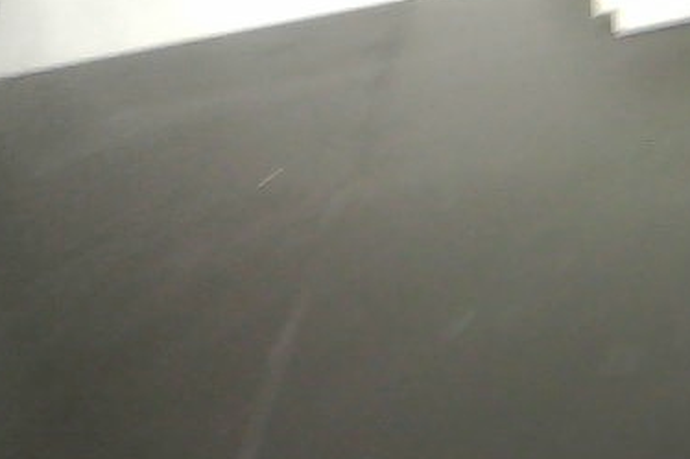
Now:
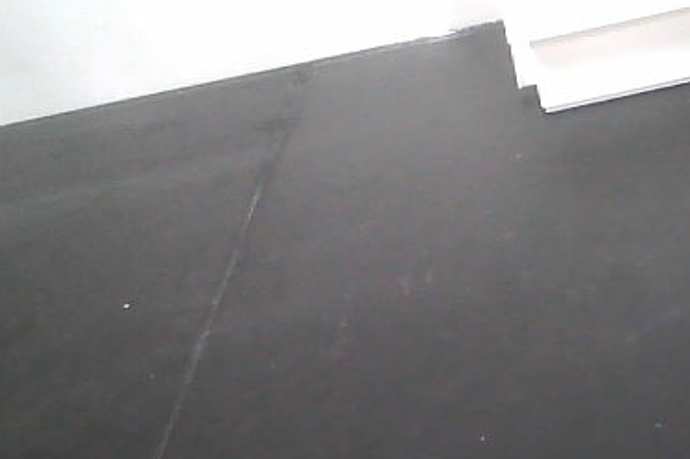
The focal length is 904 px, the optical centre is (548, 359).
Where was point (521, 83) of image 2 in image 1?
[600, 11]
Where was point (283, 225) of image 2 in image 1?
[391, 122]
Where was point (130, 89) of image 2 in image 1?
[250, 22]
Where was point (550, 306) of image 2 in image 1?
[619, 174]
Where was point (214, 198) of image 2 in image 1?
[331, 103]
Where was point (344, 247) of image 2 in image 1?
[444, 136]
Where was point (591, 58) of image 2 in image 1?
out of view
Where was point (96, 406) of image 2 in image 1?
[247, 246]
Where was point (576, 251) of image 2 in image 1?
[642, 136]
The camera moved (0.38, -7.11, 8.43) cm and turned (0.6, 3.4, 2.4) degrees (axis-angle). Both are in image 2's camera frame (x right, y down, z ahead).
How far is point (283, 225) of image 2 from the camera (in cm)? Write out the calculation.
Same point in image 1: (391, 122)
Lens distortion: small
With the camera's turn undone = (391, 122) rotated by (-0.6, -3.4, -2.4) degrees = (326, 137)
Disparity in y = 137 - 225 = -88 px
Pixels from centre = 137 - 359 = -222 px
Depth = (focal length * move down - pixels from centre * move ahead) / disparity = (904 * (-7.11) - (-222) * 8.43) / (-88) = (-6427.44 - (-1871.46)) / (-88) = -4555.98 / (-88) = 51.8 cm
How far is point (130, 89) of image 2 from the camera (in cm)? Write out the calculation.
Same point in image 1: (250, 22)
Lens distortion: small
With the camera's turn undone = (250, 22) rotated by (-0.6, -3.4, -2.4) degrees = (176, 40)
Disparity in y = 40 - 89 = -49 px
Pixels from centre = 40 - 359 = -319 px
Depth = (focal length * move down - pixels from centre * move ahead) / disparity = (904 * (-7.11) - (-319) * 8.43) / (-49) = (-6427.44 - (-2689.17)) / (-49) = -3738.27 / (-49) = 76.3 cm
